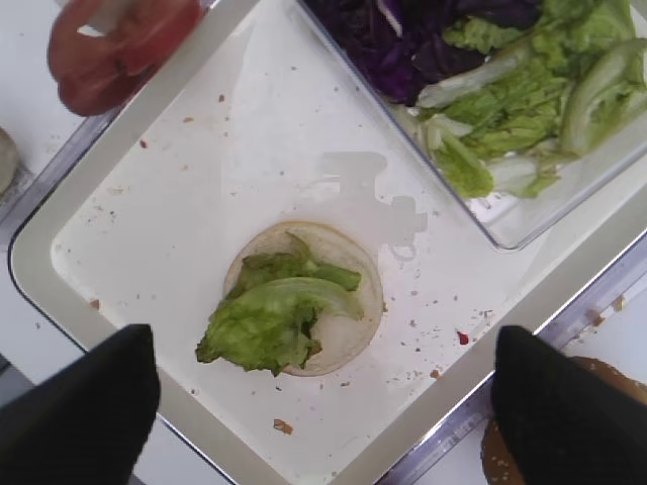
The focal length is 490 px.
Guess how far the surface at (273,437) is from the lens. (Unit: cm) Answer in a sentence.
The estimated depth of the surface at (273,437) from the camera is 31.7 centimeters.
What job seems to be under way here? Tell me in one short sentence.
Someone or something appears to be putting together a sandwich or burger.
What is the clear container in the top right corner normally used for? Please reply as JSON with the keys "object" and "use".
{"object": "clear container", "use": "holding and storing food or ingredients"}
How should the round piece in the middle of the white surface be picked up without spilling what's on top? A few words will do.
Keep it level and grip gently.
The tray at (132,212) — depth (cm)? Answer in a sentence.
The camera sees the tray at (132,212) at a depth of 30.3 centimeters.
What is the distance between the camera and the surface at (239,101) (cm)? Answer in a sentence.
The distance between the camera and the surface at (239,101) comes out to 29.2 centimeters.
